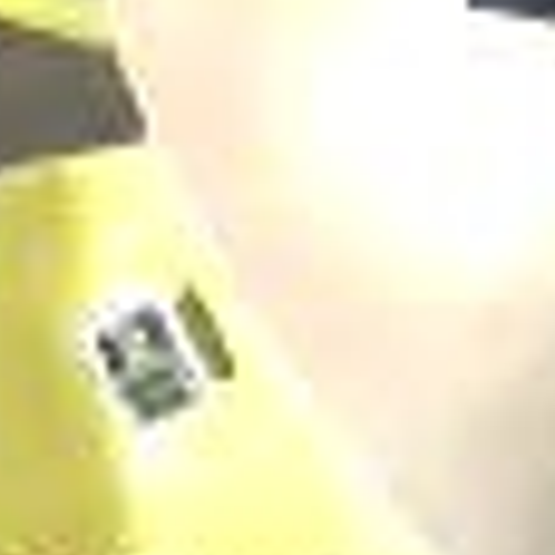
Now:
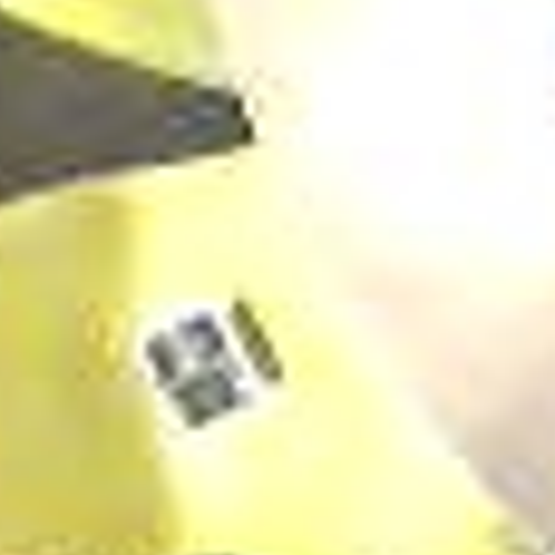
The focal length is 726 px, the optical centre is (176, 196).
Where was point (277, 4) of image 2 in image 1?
out of view
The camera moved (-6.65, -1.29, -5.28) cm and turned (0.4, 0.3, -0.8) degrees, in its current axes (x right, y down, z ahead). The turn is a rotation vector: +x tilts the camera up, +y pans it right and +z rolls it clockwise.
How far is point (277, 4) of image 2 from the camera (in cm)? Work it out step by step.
Same point in image 1: out of view, so can't triangulate
Estimated depth ≈ 38.4 cm
